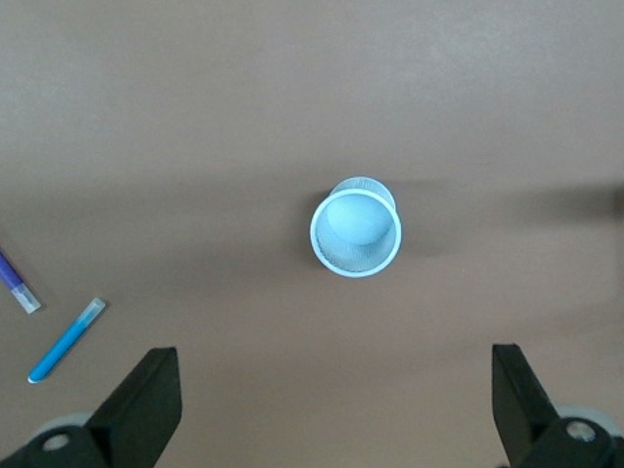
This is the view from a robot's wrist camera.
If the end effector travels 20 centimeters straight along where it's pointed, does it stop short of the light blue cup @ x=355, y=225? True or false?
True
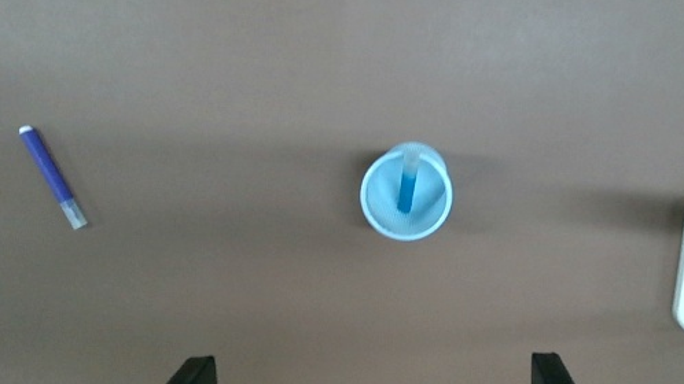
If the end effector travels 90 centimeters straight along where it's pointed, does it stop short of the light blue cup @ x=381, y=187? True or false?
False
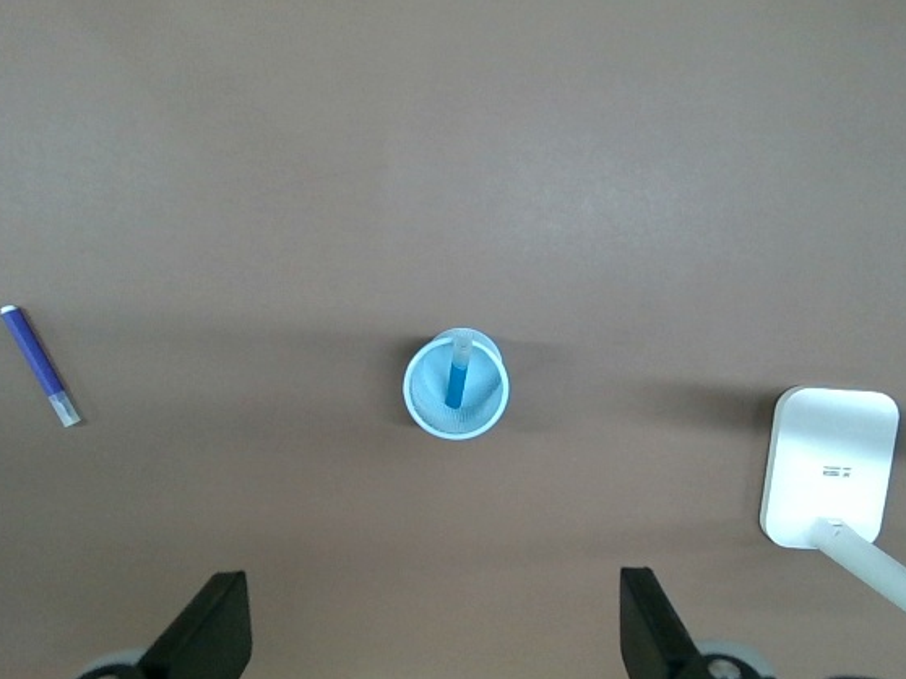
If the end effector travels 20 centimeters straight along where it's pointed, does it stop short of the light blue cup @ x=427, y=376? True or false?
True
